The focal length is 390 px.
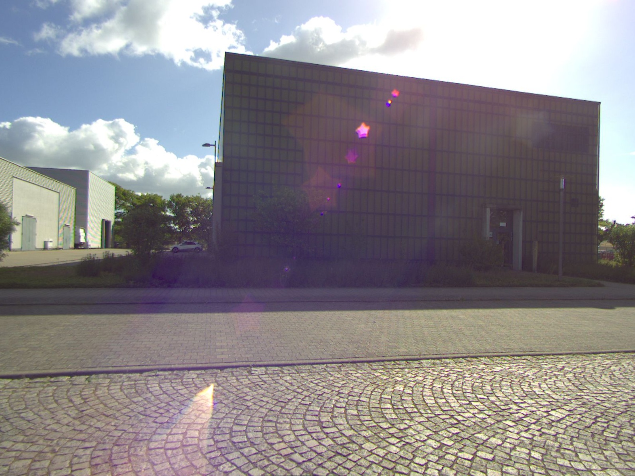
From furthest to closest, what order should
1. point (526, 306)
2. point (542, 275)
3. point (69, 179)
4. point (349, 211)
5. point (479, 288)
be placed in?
point (69, 179) → point (349, 211) → point (542, 275) → point (479, 288) → point (526, 306)

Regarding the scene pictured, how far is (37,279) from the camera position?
10543 mm

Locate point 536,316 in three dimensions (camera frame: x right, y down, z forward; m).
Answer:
(4.43, 1.53, 8.06)

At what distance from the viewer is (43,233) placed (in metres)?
46.2

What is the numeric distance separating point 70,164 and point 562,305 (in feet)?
227

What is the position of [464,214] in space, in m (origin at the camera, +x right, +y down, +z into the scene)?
(8.31, -1.27, 22.57)

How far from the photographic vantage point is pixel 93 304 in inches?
297

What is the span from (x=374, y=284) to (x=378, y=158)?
10.7m

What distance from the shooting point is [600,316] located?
8.39m

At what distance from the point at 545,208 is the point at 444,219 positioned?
22.6 feet

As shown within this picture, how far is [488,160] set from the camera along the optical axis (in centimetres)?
2303

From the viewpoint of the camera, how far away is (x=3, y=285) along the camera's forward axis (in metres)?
9.41

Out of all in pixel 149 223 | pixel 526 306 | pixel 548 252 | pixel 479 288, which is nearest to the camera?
pixel 526 306

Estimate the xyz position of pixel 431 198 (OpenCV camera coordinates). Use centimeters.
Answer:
(636, -213, 2212)

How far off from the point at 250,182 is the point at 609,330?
15496 mm

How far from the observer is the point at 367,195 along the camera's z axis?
21.0m

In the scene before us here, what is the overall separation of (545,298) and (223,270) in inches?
357

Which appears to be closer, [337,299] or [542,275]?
[337,299]

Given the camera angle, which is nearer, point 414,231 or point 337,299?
point 337,299

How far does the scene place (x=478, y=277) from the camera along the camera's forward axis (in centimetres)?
1439

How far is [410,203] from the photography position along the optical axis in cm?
2167

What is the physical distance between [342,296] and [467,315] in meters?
2.95

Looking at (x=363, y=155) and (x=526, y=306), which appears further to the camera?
(x=363, y=155)
